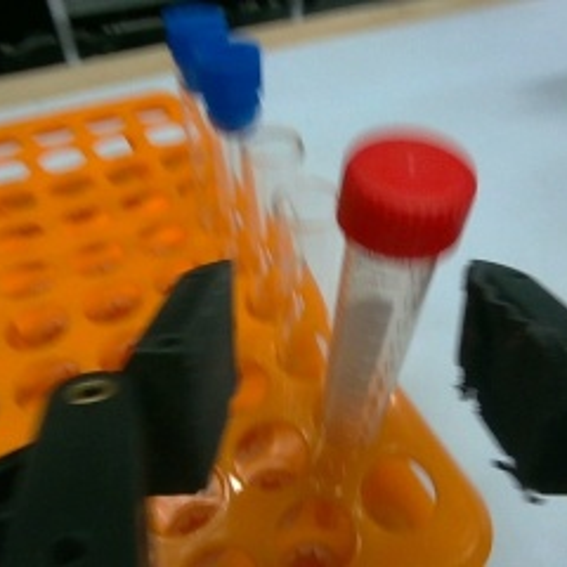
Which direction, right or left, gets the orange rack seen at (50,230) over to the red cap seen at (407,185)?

Right

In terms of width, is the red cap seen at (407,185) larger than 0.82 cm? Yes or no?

Yes

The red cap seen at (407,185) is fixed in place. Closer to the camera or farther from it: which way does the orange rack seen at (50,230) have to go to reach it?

Closer

